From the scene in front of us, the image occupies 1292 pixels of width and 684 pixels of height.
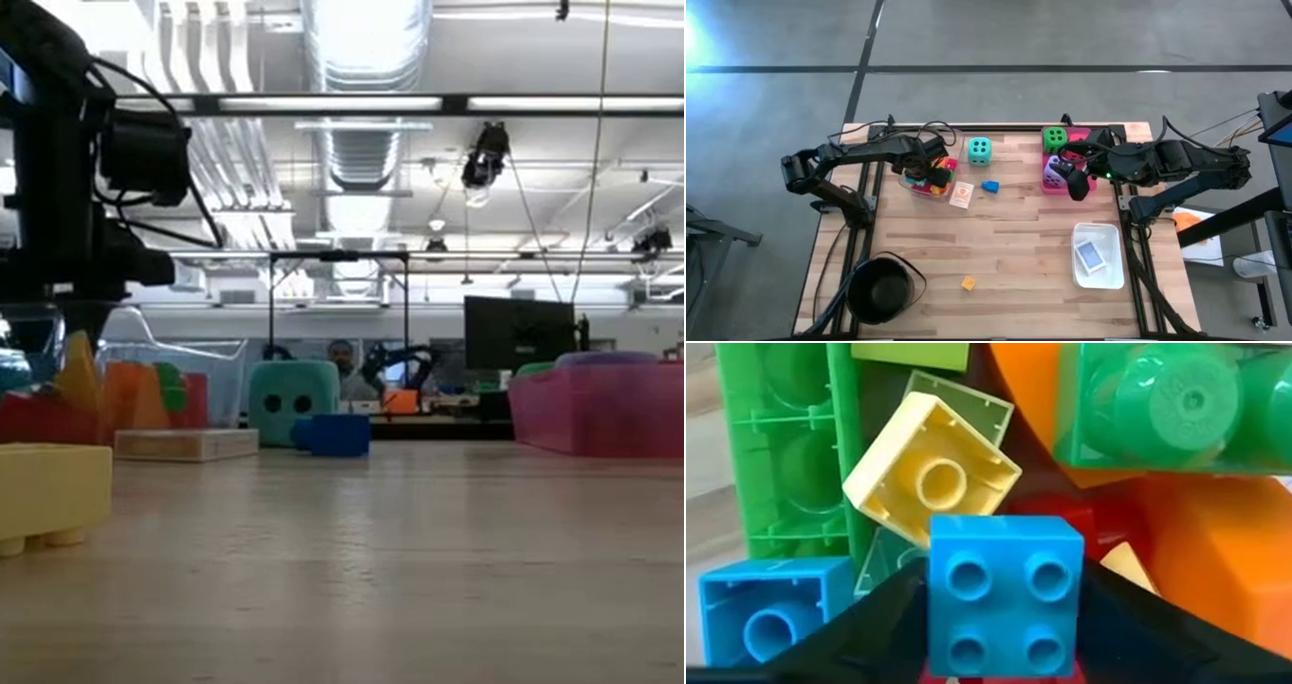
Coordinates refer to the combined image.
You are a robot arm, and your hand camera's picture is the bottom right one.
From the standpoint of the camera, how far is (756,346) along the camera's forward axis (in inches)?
4.58

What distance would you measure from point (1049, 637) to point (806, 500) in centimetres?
8.4

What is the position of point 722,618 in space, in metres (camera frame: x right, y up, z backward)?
(-0.066, -0.026, -0.106)

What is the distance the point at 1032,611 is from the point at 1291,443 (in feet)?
0.200

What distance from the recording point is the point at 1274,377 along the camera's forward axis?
0.291ft

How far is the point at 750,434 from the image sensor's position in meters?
0.117

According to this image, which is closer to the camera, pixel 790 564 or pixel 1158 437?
pixel 1158 437

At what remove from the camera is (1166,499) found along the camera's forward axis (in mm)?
127

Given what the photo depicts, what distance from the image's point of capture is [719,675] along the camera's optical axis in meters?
0.035

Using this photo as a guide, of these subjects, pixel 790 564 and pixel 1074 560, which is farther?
pixel 790 564

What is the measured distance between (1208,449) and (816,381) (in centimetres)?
10.4

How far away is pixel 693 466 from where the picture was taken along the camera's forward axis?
15.5 centimetres

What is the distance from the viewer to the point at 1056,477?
0.155 meters

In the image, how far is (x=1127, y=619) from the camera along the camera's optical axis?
7.6 centimetres

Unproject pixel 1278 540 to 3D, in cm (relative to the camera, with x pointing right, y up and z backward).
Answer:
(6.9, -0.6, -10.9)

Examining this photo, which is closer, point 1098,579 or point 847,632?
point 847,632

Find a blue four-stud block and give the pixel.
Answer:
[1006,593]

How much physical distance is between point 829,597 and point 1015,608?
0.048 meters
